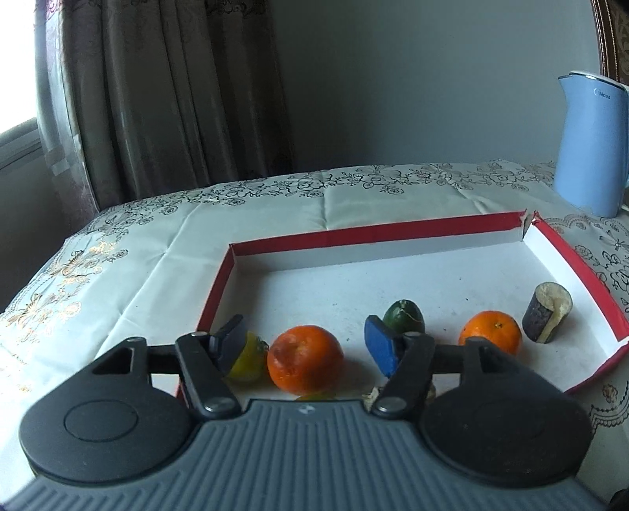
Point to an orange.

(306, 360)

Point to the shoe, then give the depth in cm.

Not in frame

What is the direct line distance between the dark green fruit at (405, 317) and the surface at (162, 426)? (in cm) Digits only.

14.9

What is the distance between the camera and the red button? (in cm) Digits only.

Not in this picture

